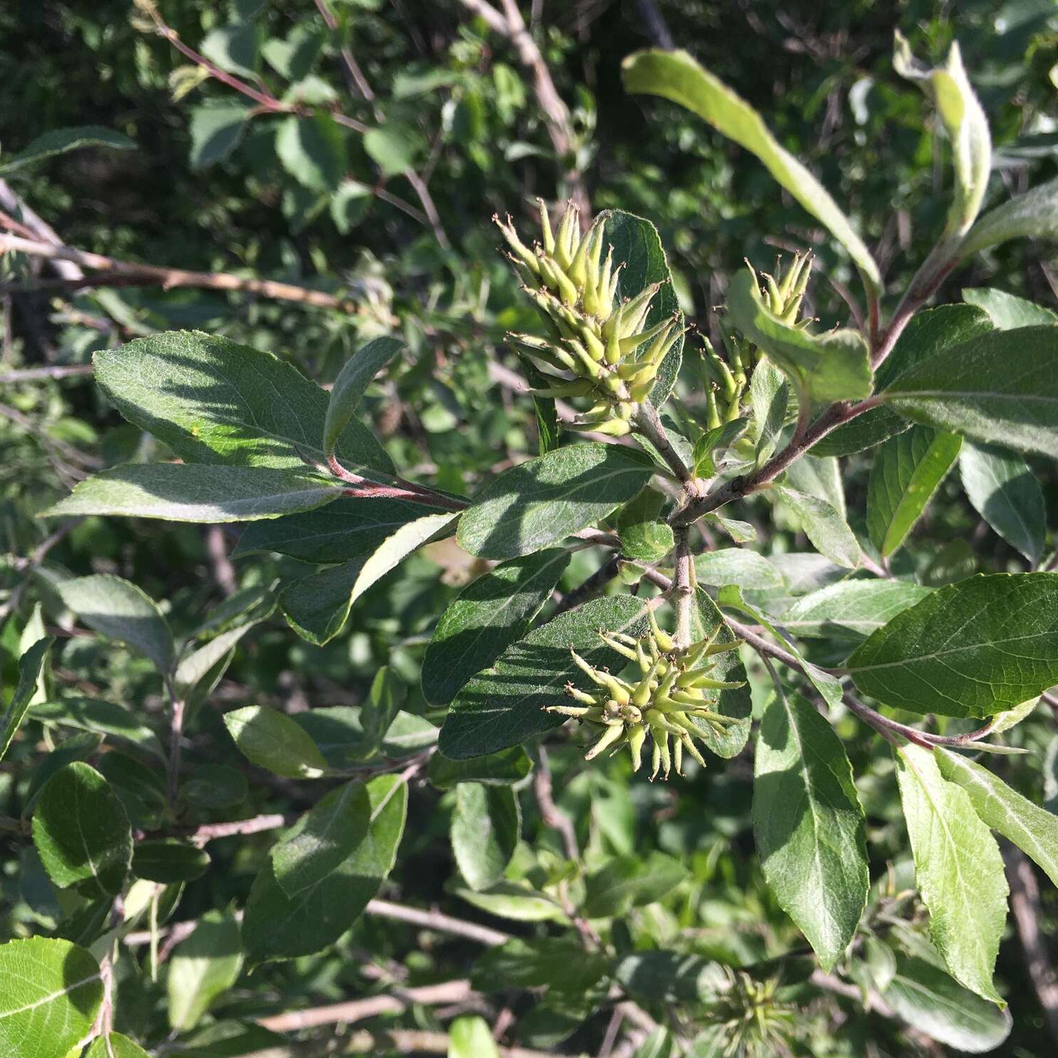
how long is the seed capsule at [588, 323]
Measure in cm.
3.3 cm.
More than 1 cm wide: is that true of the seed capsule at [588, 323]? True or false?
True.
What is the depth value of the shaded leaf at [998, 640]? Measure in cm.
16.4 cm.
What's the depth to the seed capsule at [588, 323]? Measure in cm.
14.5 cm.
